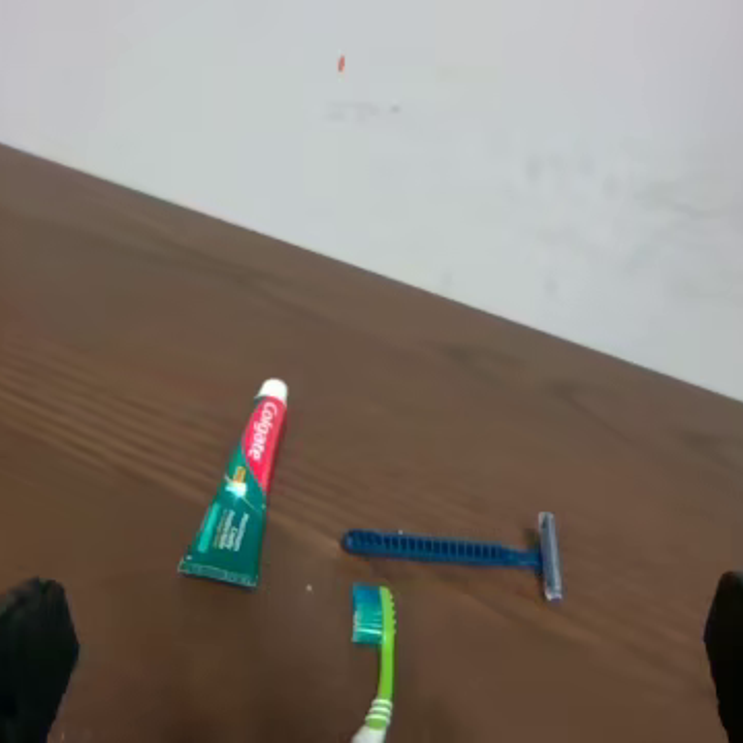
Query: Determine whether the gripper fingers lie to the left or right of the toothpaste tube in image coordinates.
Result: right
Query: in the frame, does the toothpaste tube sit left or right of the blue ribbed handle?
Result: left
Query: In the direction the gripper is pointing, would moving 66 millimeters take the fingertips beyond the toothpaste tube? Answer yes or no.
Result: no
